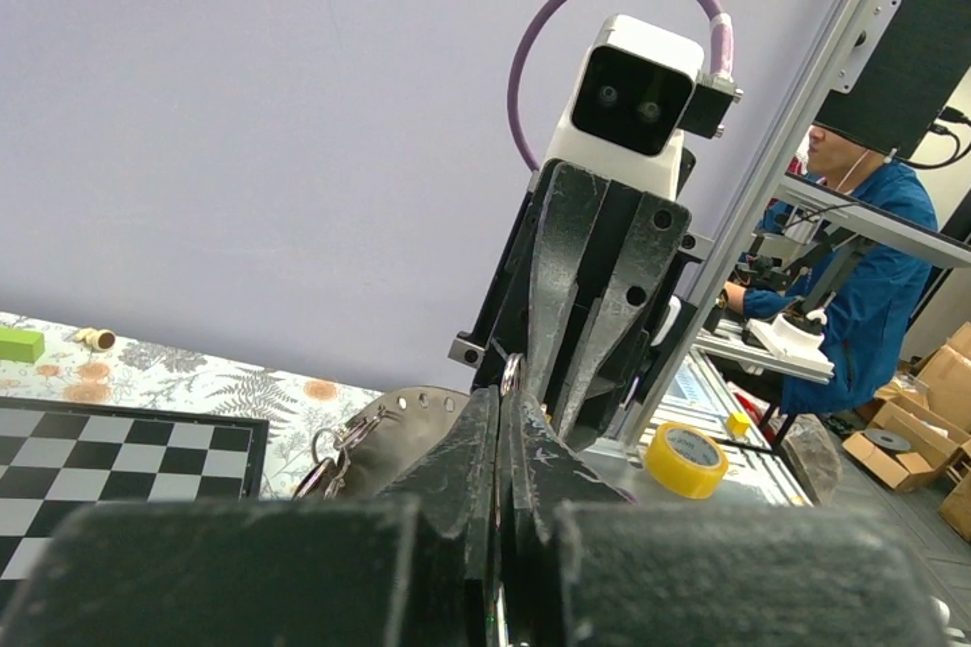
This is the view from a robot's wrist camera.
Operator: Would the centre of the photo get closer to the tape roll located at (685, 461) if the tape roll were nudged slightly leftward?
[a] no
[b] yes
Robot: b
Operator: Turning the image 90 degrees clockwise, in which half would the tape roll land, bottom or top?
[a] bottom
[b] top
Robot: a
